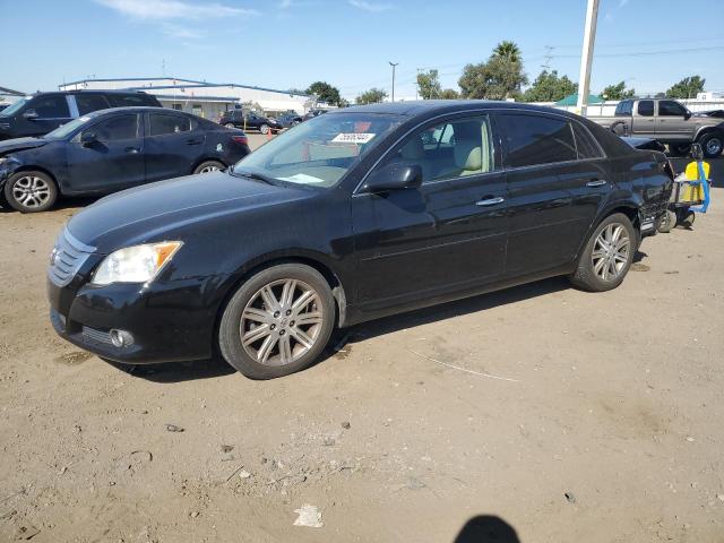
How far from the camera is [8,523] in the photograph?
238cm

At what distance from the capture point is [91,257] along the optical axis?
3.25 metres

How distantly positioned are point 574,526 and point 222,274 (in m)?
2.15

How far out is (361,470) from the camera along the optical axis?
109 inches

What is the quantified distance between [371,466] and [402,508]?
0.32m

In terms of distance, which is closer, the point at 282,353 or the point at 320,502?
the point at 320,502

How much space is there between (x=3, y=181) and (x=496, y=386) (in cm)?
786

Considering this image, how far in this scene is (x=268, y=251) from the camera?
11.0 feet

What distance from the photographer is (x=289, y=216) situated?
11.4 ft

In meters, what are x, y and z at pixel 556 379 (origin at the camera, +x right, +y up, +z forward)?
(1.24, -0.69, 3.66)

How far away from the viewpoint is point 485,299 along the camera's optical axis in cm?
508

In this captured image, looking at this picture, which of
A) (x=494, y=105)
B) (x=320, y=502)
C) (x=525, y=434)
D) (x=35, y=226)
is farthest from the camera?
(x=35, y=226)

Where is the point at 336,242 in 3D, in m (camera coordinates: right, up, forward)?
(-0.16, 0.18, 3.58)

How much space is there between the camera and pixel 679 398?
346 cm

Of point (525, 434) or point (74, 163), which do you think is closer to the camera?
point (525, 434)

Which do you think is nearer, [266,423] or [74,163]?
[266,423]

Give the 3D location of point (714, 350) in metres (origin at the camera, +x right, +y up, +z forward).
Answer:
(2.54, -0.57, 4.13)

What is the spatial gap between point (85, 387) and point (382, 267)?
197 cm

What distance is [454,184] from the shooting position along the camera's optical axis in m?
4.04

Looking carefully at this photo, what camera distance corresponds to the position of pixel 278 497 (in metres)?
2.58

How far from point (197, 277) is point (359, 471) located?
53.5 inches

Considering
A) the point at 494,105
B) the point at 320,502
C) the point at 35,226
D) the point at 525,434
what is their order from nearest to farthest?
the point at 320,502 → the point at 525,434 → the point at 494,105 → the point at 35,226

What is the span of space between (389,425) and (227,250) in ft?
4.36
